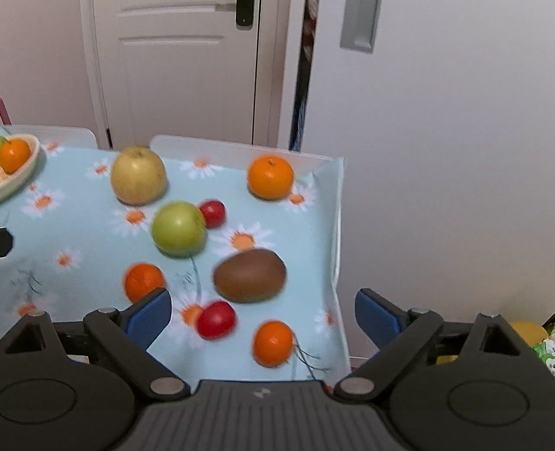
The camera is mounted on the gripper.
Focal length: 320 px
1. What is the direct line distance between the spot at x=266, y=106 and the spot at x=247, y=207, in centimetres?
100.6
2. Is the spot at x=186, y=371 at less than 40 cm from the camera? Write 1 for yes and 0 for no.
1
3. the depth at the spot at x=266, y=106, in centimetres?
128.4
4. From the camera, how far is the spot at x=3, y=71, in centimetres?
74.5
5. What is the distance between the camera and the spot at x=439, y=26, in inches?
13.3
